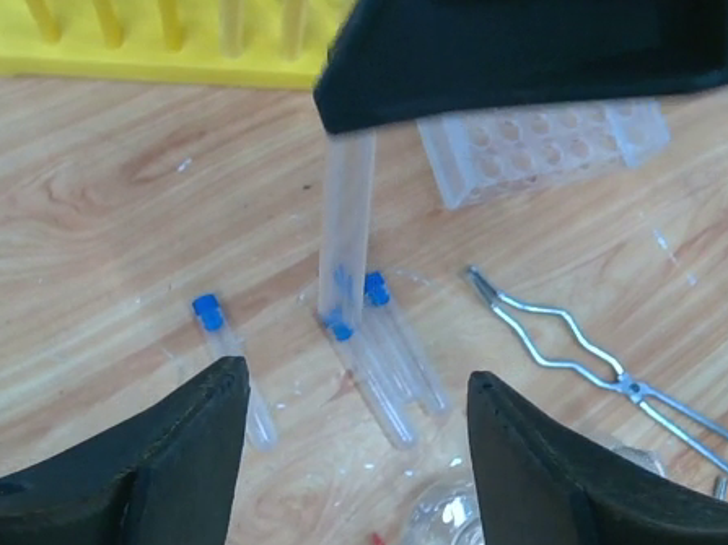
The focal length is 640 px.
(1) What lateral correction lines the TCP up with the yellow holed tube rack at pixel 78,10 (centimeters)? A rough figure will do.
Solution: left by 16 centimetres
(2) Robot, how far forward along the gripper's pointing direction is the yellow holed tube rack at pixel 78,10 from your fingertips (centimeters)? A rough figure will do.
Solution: 26 centimetres
